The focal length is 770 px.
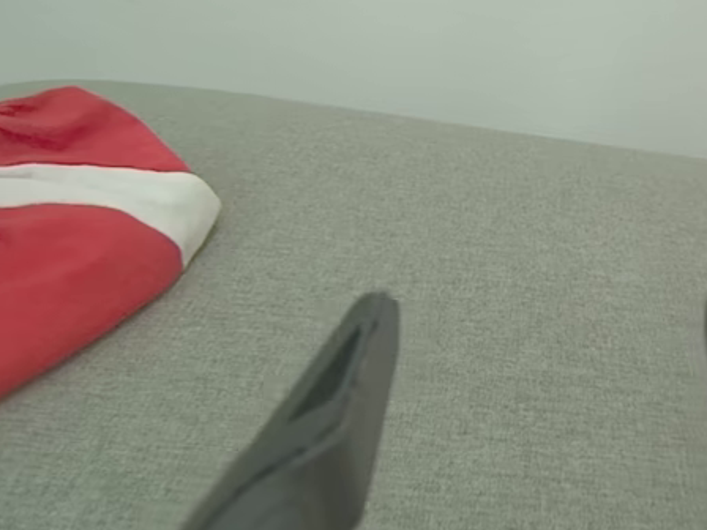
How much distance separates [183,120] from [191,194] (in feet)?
0.489

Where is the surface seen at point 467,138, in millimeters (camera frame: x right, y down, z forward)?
(67, -75, 448)

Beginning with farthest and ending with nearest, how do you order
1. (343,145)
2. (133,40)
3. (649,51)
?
(133,40) → (649,51) → (343,145)

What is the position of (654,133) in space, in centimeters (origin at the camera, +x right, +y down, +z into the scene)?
(25.2, -11.4, 61.3)

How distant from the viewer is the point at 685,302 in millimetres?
290

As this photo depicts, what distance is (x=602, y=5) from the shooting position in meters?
0.576

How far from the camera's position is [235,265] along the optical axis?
12.47 inches

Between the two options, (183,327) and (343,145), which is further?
(343,145)

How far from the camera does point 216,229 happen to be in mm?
341

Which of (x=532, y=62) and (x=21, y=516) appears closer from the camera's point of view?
(x=21, y=516)

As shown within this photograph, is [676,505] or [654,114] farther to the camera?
[654,114]

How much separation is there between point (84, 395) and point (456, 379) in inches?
4.58

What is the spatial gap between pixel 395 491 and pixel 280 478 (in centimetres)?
15.0

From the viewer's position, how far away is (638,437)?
23.1 centimetres

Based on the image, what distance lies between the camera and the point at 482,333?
27.5 cm

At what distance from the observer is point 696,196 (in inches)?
14.93

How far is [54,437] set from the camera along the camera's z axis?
0.812 feet

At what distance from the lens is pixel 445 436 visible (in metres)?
0.237

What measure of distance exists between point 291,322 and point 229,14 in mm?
436

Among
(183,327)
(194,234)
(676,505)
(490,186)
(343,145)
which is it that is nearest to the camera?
(676,505)

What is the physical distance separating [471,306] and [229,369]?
0.089m

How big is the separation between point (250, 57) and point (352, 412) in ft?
2.006

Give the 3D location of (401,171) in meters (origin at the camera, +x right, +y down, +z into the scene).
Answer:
(0.025, -0.048, 0.393)
